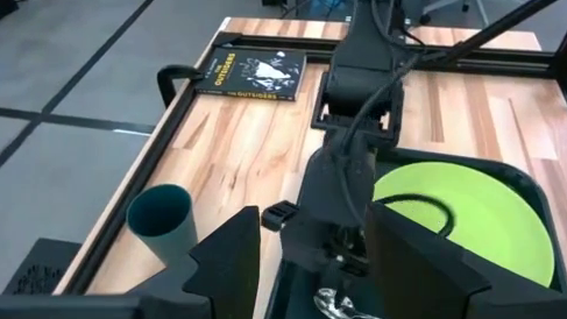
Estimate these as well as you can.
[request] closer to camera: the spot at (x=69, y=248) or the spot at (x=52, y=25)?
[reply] The spot at (x=69, y=248).
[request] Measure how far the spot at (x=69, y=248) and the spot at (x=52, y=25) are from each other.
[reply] ~266.7 cm.
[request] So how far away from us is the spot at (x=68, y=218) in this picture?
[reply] ~161.5 cm.
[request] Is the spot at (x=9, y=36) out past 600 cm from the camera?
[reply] No.
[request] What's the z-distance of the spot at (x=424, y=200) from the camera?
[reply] ~57.5 cm.
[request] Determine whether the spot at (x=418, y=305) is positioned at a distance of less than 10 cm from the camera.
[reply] Yes.
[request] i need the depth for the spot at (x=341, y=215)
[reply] ~31.9 cm.
